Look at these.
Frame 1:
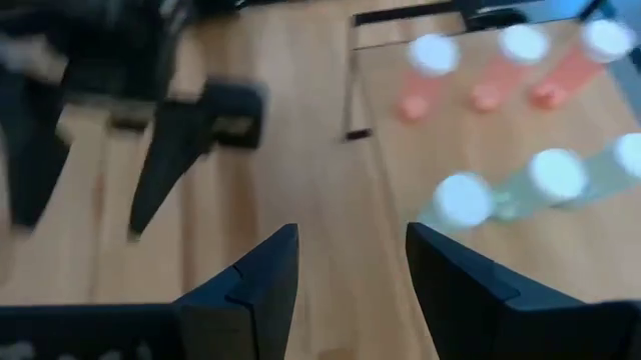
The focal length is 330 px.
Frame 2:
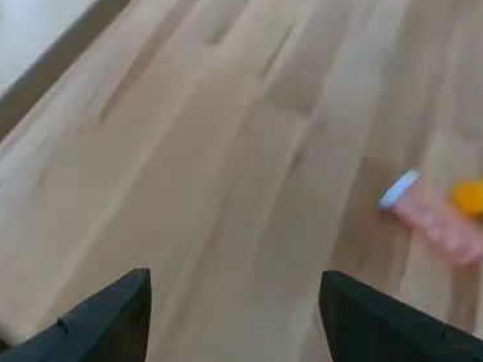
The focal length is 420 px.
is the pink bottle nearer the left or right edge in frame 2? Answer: Right
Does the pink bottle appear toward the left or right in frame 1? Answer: Right
